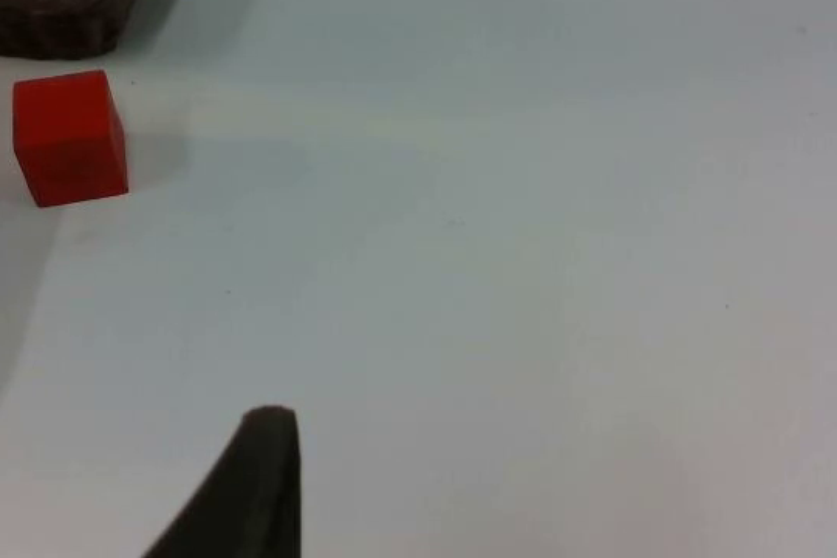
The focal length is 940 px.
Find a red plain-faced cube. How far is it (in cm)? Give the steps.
Location: (68, 136)
Edge pixels: (59, 75), (77, 199)
Size in the image = sqrt((77 - 59)^2 + (199 - 75)^2) = 125 px
Real size ≈ 6.6 cm
Distance from the camera = focal length * real size / size in the image = 940 * 6.6 / 125 = 49.6 cm
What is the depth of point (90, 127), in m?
0.472
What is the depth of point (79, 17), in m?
0.533
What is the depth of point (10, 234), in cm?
49.4
